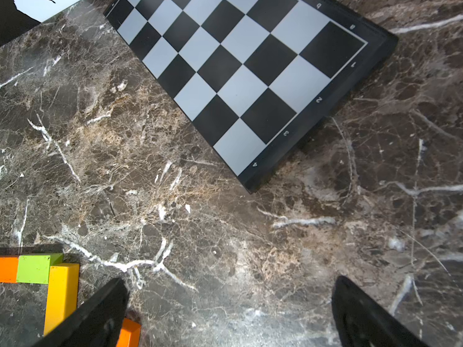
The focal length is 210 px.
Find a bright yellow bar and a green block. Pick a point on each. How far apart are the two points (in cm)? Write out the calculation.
Bright yellow bar: pixel (64, 275), depth ~ 23.2 cm
Green block: pixel (34, 265), depth ~ 25.0 cm
Difference in the image plane ~ 5.0 cm
Depth difference = 25.0 - 23.2 = 1.8 cm
Distance = sqrt(difference in the image plane**2 + depth difference**2) = sqrt(5.0**2 + 1.8**2) = 5.3 cm
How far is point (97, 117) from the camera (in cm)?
27.6
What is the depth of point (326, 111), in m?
0.150
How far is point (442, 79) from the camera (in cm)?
15.4
